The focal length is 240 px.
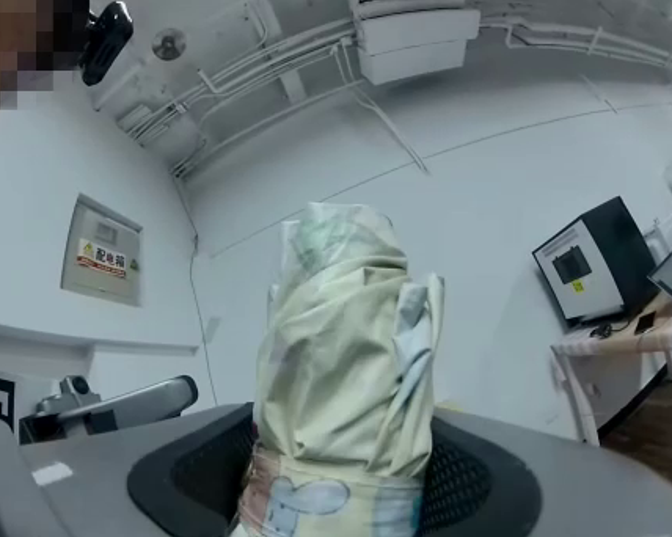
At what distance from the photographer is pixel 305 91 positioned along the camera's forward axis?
1.902 meters

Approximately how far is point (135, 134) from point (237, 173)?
2.983ft

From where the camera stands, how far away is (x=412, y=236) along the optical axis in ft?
4.541

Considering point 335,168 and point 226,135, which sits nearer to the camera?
point 335,168

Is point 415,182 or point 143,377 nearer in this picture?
point 143,377

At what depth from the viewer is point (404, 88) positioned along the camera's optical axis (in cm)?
191.8

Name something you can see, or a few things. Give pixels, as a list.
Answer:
- umbrella [339,350]

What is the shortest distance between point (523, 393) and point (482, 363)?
0.288 m

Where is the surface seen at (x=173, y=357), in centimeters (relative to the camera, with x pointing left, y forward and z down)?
(94.9, 115.0, 50.6)

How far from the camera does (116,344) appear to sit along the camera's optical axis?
0.858 meters

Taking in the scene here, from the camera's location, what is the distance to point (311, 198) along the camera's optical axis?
1620 mm

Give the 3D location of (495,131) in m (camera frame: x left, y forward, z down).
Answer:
(-1.246, 1.548, -1.094)

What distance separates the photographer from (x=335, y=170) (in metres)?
1.667

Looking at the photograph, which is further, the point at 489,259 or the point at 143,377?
the point at 489,259

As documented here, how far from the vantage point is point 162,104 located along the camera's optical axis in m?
1.355

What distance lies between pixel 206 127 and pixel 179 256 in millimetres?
1151

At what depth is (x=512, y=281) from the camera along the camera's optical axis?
1167mm

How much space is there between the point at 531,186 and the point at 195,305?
2.434m
